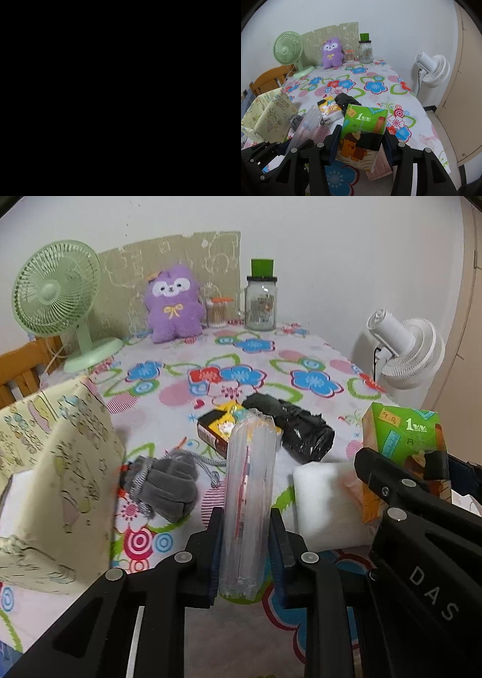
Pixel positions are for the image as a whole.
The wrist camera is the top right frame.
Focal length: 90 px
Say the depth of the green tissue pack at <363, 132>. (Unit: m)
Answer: 0.092 metres
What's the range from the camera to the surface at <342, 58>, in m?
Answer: 0.516 metres
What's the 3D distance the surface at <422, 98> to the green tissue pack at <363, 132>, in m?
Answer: 1.130 metres
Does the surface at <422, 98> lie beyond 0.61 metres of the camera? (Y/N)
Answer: Y
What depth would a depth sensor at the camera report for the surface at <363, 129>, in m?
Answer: 0.094 metres
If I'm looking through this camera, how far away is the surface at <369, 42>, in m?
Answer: 0.435 metres
